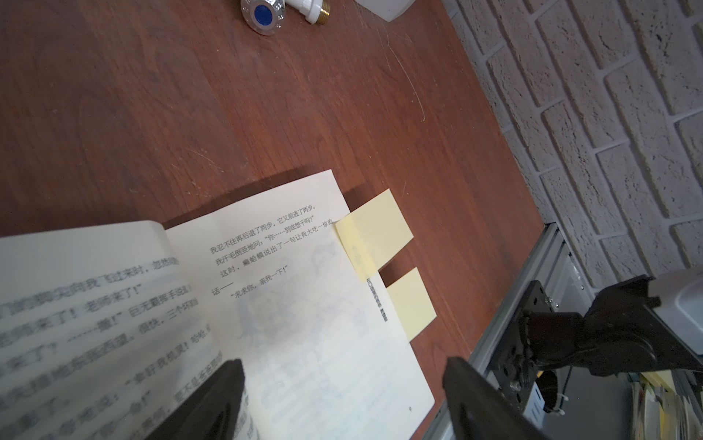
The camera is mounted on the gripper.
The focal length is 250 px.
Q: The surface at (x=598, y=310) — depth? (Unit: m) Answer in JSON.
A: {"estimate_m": 0.293}
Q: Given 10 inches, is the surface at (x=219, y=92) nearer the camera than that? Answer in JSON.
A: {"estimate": true}
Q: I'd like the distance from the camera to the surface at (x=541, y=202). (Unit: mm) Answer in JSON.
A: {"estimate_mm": 542}
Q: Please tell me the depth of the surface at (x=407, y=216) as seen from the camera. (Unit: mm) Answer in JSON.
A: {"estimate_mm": 289}
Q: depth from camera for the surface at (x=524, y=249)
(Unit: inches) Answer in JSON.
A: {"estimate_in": 17.3}
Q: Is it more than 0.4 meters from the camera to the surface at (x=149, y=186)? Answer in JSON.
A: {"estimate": false}
